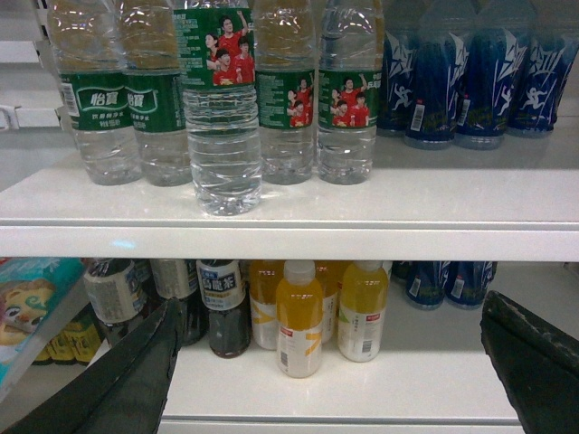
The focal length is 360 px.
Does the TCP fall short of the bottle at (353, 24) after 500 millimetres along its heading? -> No.
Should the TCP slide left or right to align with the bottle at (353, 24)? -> Right.
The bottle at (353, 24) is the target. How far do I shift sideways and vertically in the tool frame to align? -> 39 millimetres right, then 64 millimetres up.
